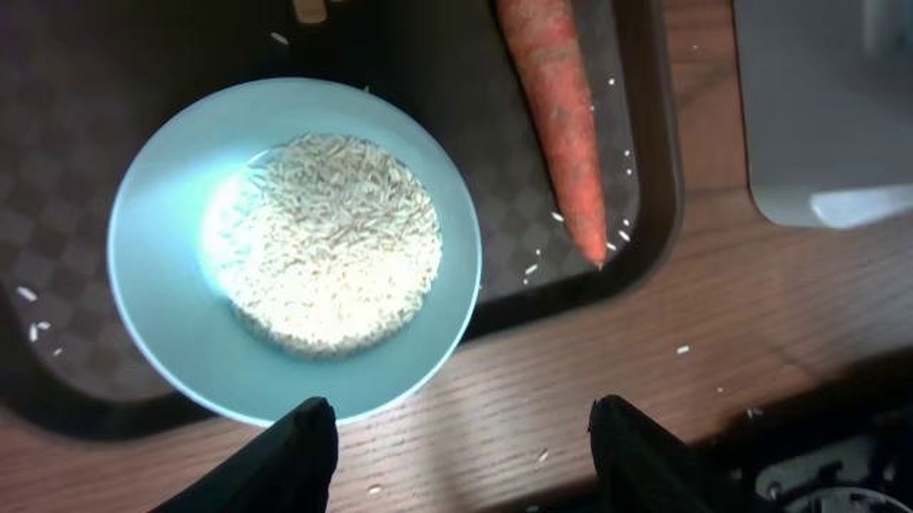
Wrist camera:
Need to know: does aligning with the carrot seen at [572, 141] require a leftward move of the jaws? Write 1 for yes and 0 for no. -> 0
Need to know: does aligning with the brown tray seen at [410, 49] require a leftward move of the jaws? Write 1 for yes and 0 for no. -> 1
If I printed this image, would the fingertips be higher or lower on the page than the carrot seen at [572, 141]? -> In the image, the fingertips appear lower than the carrot seen at [572, 141].
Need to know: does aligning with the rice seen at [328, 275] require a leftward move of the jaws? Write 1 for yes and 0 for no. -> 1
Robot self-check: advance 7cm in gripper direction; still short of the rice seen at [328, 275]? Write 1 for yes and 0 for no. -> 1
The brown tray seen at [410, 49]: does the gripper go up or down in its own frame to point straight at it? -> To aim directly at the brown tray seen at [410, 49], the end effector must shift, in its own frame, up.
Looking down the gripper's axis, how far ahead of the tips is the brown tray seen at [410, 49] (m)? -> Depth-wise, along the approach, the brown tray seen at [410, 49] lies in front of the fingers by 0.139m.
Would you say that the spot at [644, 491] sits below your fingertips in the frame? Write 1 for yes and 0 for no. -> 1.
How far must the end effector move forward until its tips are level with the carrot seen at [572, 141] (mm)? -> Along where the gripper points, the separation between its tips and the carrot seen at [572, 141] is 120mm.
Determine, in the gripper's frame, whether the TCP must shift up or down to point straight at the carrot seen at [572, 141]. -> To aim directly at the carrot seen at [572, 141], the end effector must shift, in its own frame, up.
